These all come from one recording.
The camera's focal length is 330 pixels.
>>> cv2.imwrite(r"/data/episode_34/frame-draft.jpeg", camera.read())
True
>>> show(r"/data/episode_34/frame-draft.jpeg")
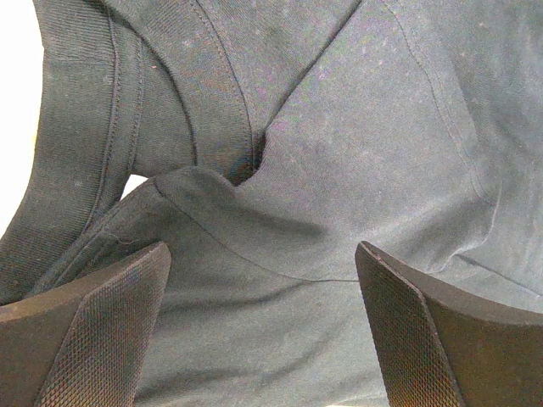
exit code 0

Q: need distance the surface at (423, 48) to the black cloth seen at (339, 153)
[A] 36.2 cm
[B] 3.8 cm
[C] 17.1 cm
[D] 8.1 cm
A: [D]
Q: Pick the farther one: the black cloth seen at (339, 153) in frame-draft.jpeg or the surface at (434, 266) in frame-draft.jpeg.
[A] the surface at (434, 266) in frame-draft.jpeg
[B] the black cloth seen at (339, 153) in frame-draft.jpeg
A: [A]
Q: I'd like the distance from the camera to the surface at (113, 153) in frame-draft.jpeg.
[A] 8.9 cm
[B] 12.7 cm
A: [B]
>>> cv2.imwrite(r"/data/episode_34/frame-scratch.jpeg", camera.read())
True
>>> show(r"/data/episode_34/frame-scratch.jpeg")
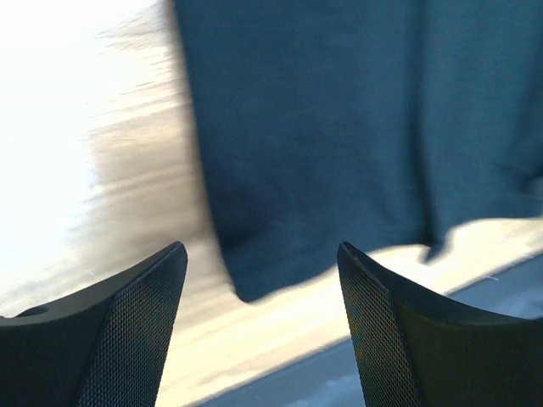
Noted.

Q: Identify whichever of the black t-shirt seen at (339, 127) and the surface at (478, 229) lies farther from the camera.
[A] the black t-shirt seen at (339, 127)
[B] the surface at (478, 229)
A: [B]
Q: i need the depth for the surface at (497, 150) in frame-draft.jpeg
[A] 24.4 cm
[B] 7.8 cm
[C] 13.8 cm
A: [A]
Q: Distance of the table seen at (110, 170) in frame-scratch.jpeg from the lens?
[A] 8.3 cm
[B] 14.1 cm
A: [B]
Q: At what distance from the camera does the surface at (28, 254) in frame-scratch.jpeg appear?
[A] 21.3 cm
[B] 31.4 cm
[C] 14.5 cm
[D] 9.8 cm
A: [C]
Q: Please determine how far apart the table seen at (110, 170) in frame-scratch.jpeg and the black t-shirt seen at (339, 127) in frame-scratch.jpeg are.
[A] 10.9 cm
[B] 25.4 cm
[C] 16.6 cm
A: [A]
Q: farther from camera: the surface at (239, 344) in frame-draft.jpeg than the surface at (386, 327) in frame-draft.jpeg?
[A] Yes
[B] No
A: [A]
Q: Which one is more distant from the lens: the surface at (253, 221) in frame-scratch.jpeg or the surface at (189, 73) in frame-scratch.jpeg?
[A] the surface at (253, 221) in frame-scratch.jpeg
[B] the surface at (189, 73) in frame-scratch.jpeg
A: [A]
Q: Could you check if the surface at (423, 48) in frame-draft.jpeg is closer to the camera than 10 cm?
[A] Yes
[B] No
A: [B]
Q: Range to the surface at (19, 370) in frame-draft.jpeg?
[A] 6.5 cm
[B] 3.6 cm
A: [A]
